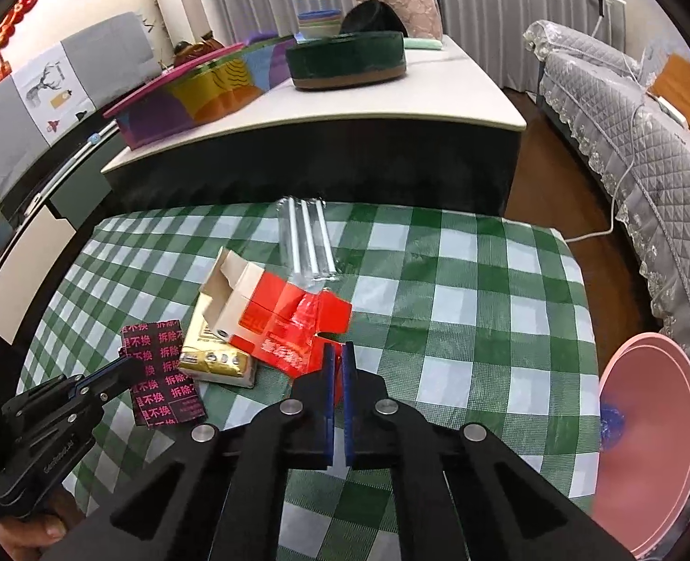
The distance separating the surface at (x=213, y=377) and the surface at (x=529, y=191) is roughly 96.4 centimetres.
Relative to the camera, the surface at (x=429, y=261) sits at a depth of 22.0 centimetres.
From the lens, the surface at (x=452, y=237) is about 23.0 centimetres away.
